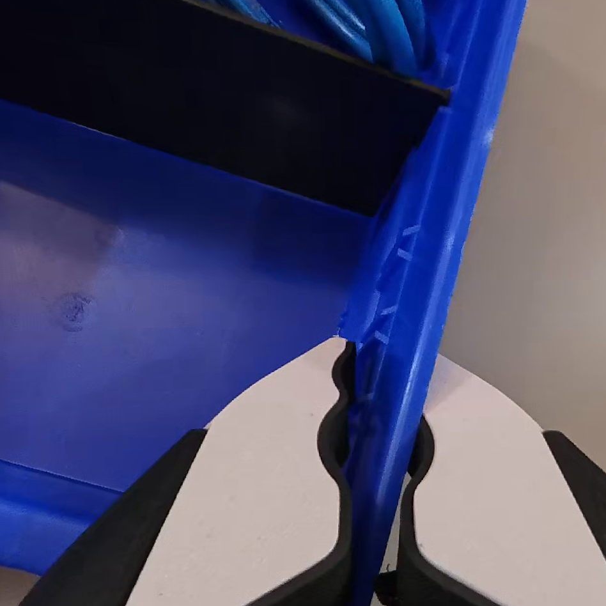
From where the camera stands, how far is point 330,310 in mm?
202

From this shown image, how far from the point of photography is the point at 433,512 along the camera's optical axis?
73 mm

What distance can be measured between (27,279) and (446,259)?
0.158 meters

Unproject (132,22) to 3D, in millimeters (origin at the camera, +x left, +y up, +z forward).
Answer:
(44, 75, 163)

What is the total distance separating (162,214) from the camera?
0.213 metres

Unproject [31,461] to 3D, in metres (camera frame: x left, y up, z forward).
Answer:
(0.088, -0.054, 0.180)

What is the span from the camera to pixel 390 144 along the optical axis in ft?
0.555

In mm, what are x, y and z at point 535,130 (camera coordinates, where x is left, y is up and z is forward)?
(-113, 80, 246)

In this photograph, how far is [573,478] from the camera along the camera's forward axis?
0.248 ft

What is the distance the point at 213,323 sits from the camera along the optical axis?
199 mm

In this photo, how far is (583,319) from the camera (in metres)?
0.215

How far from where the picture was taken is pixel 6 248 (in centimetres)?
20.6

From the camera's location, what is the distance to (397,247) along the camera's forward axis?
0.141m
